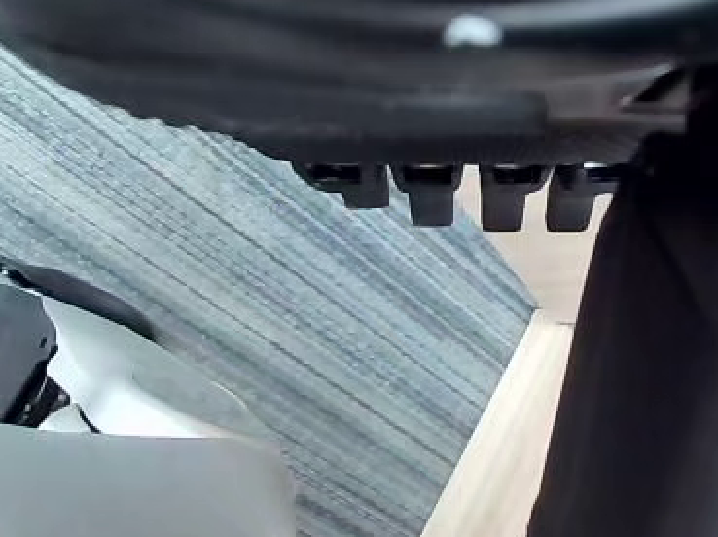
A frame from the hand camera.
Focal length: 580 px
Q: Checking: how far is point (x=652, y=263) from my camera right now? Measure in centimeters. Tell me briefly.
A: 4.8 centimeters from the camera.
Q: distance camera point (x=464, y=156)
Measure in centimeters. Tell me briefly.
A: Somewhere near 7.9 centimeters.
Q: Tell me the distance from the viewpoint to point (x=390, y=467). Measure in centimeters. Tell me briefly.
A: 63.6 centimeters, roughly.
Q: How far does the camera sit from point (x=574, y=423)? Measure in centimeters. Answer in a sentence.
A: It's 5.8 centimeters away.
Q: closer to camera: point (x=685, y=71) or point (x=477, y=242)? Answer in a sentence.
A: Point (x=685, y=71) is closest.
